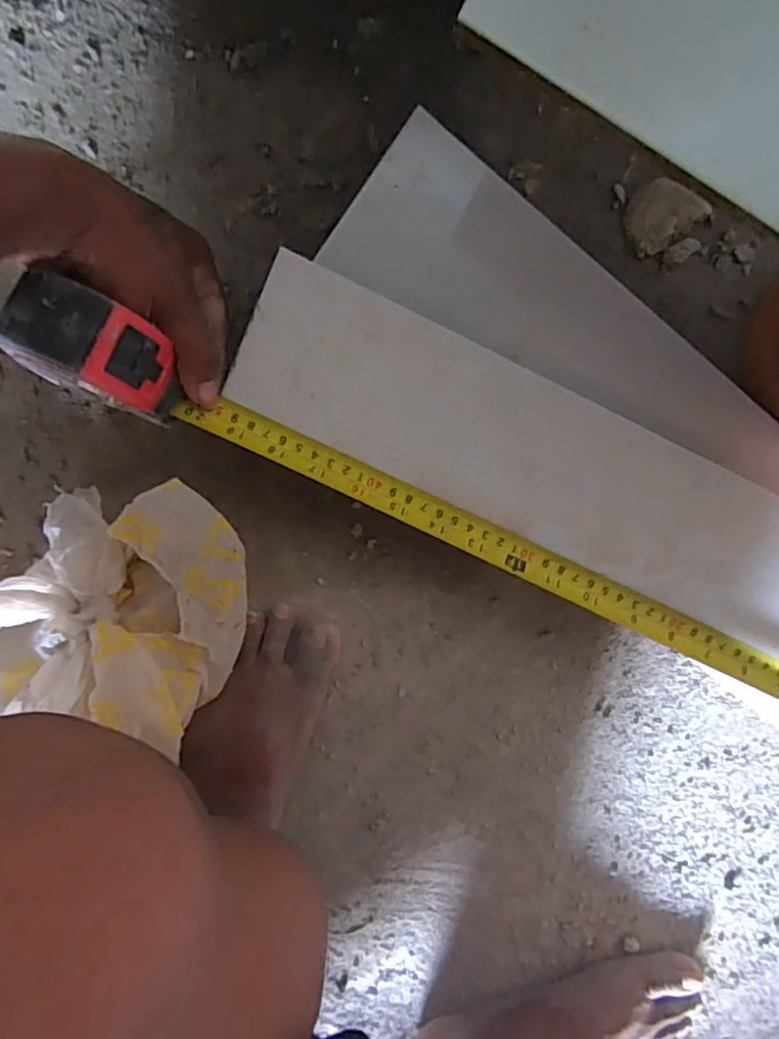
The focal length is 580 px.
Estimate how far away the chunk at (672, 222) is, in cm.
36.9
